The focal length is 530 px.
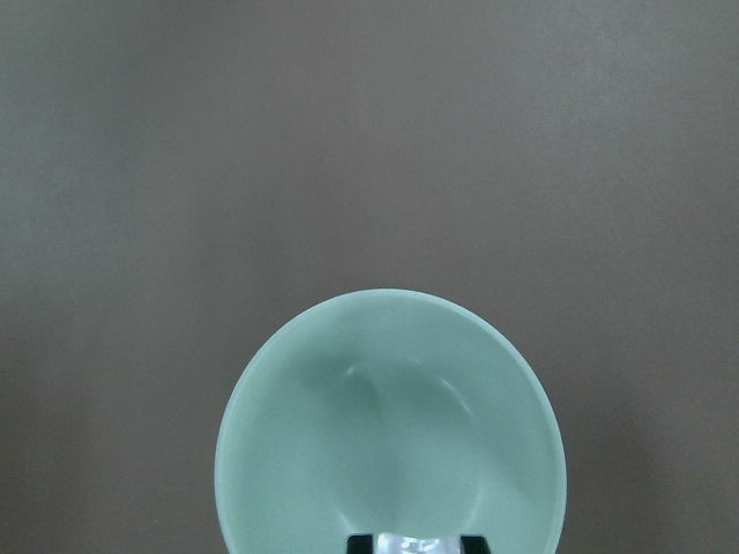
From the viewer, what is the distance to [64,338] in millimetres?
319

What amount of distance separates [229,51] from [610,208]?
25.8cm

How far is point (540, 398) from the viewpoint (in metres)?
0.19

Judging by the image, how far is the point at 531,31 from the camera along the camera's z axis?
0.30 metres

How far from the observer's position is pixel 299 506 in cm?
23.4

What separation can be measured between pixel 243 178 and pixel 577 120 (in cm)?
19.2

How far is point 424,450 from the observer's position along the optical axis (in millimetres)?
243

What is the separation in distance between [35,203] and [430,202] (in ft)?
0.87

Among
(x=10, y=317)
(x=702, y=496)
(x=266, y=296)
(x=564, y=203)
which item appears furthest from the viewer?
(x=10, y=317)

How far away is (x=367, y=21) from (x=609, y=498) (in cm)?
29.5

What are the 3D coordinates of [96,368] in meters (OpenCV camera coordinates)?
(-0.158, 0.054, 0.307)

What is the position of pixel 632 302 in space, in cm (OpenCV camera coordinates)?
(12.2, 1.3, 25.0)

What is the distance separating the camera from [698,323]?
24.0 centimetres

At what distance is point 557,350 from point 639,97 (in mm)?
141

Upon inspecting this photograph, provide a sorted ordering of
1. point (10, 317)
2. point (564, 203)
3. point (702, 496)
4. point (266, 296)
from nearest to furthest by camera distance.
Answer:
point (702, 496) → point (564, 203) → point (266, 296) → point (10, 317)

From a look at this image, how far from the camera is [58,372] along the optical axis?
12.33 inches

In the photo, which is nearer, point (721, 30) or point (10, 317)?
point (721, 30)

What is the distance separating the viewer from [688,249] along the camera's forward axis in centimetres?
25.1

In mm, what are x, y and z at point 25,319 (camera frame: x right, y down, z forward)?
(-214, 27, 330)

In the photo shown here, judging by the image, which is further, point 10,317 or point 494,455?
point 10,317

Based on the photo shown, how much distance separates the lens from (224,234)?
1.025 feet

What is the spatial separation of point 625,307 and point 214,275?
8.54 inches

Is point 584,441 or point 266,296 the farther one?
point 266,296
